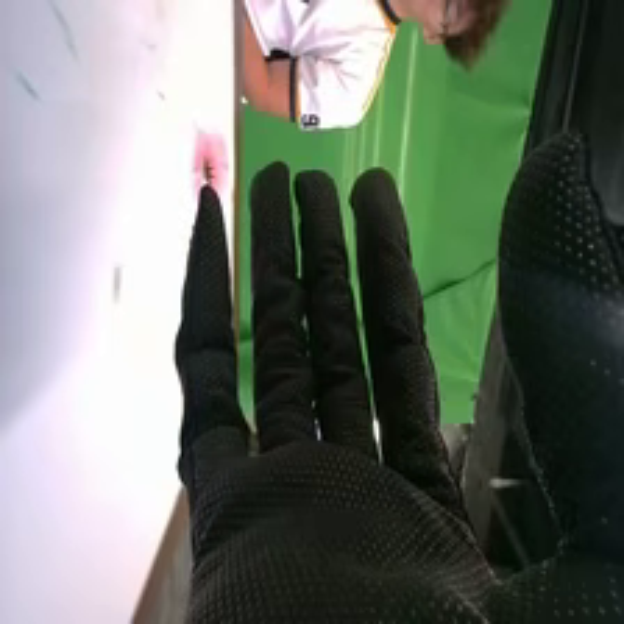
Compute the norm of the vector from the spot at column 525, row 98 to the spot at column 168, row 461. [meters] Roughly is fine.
~1.7 metres

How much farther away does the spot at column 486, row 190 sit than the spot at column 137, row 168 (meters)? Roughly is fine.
~1.3 metres

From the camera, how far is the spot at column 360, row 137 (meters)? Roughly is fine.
~1.3 metres

